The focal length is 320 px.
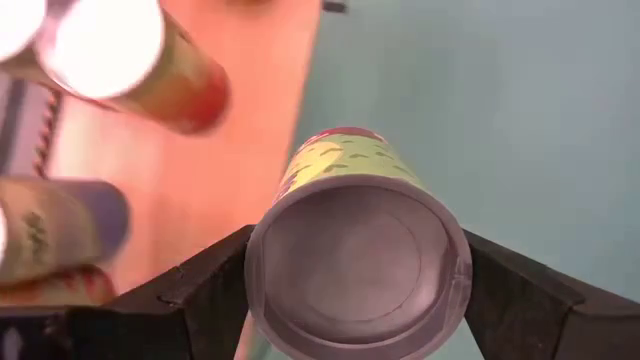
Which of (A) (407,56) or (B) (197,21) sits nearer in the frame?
(B) (197,21)

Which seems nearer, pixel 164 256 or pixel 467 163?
pixel 164 256

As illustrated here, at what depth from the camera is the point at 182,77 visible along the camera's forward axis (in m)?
0.187

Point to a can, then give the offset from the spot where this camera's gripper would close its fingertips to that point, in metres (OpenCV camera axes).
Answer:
(357, 256), offset (0.000, 0.003, -0.013)

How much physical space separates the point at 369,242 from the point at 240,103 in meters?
0.197

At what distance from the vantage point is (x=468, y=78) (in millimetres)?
387

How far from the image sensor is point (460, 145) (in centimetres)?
38.5

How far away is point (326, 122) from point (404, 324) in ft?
1.071

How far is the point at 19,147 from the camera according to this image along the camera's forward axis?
0.270 meters

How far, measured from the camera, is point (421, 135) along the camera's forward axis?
0.389 metres

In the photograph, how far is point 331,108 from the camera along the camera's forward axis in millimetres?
399

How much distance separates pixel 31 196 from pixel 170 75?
0.105m

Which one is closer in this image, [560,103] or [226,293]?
[226,293]

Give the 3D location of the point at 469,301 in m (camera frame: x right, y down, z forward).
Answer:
(0.041, 0.033, 0.089)

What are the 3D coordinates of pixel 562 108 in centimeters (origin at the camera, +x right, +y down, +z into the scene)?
(28.2, -8.8, 37.7)

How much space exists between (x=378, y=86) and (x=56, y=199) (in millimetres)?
331

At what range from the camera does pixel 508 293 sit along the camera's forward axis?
0.074m

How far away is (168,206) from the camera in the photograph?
0.847 ft
